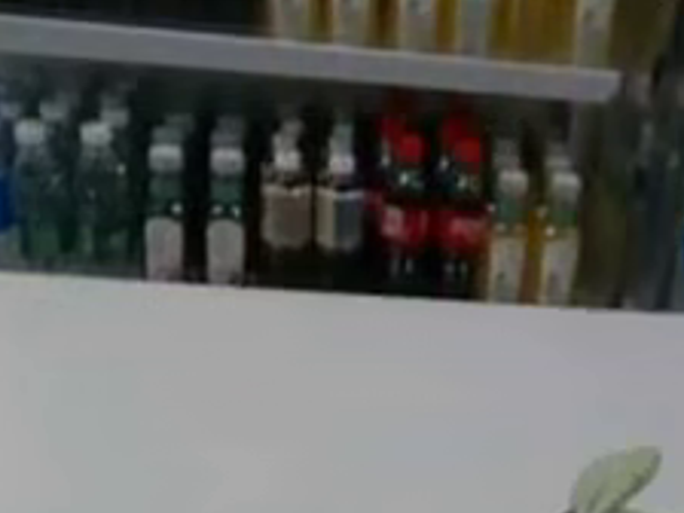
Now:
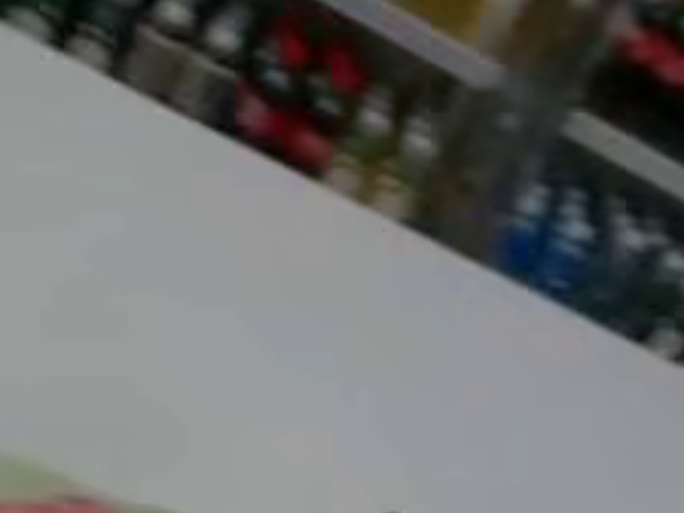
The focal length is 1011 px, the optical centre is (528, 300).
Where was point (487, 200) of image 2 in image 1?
[647, 211]
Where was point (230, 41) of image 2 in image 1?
[345, 163]
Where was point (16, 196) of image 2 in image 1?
[272, 504]
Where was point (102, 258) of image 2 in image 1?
out of view
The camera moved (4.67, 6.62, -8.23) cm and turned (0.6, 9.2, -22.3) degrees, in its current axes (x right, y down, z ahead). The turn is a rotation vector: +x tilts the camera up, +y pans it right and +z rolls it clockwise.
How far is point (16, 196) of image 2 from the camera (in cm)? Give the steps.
Match in image 1: (272, 504)
Lens distortion: small
With the camera's turn undone = (272, 504) rotated by (-0.6, -9.2, 22.3) degrees = (28, 376)
Parallax in y = 376 - 196 = 180 px
Pixels from centre = 376 - 300 = 76 px
Depth = (focal length * move down - pixels from centre * move ahead) / parallax = (1011 * 6.62 - 76 * (-8.23)) / 180 = (6692.82 - (-625.48)) / 180 = 7318.3 / 180 = 40.7 cm
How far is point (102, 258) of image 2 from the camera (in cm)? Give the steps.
Match in image 1: out of view, so can't triangulate
Depth by eye ~ 40.7 cm
